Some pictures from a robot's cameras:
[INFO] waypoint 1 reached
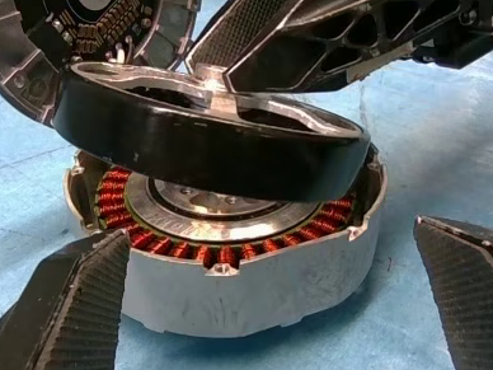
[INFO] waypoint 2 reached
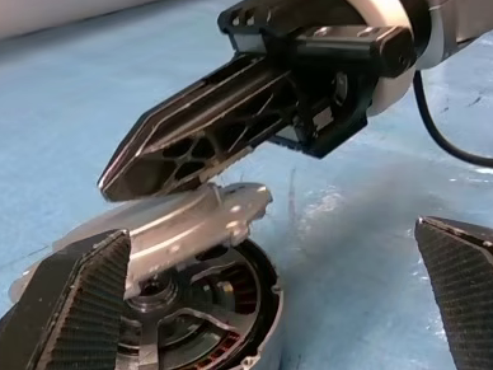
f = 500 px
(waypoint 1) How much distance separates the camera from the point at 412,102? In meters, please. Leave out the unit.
0.251
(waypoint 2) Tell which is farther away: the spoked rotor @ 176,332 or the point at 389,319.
point at 389,319
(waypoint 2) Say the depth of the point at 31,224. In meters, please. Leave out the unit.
0.265
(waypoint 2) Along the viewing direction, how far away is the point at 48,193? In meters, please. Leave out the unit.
0.294
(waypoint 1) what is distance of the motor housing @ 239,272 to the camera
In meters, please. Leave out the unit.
0.108
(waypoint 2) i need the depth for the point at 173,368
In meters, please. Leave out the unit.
0.151
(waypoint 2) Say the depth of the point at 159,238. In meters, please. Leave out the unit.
0.150
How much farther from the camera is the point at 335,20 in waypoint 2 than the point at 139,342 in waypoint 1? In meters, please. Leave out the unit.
0.040
